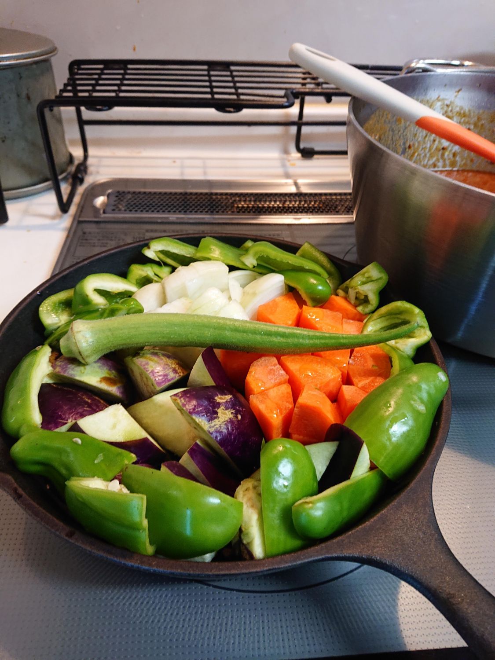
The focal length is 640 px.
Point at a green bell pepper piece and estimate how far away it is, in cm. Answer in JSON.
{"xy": [67, 456], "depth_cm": 32.4}
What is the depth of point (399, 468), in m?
0.33
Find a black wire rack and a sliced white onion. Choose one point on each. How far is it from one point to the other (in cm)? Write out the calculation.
Black wire rack: pixel (185, 93), depth ≈ 61.0 cm
Sliced white onion: pixel (195, 280), depth ≈ 42.9 cm
Difference across the image ≈ 19.2 cm
Depth difference = 61.0 - 42.9 = 18.1 cm
Distance = √(difference across the image² + depth difference²) = √(19.2² + 18.1²) = 26.4 cm
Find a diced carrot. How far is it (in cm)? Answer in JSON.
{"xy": [311, 374], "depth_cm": 37.8}
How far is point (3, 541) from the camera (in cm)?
35.7
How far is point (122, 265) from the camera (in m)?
0.46
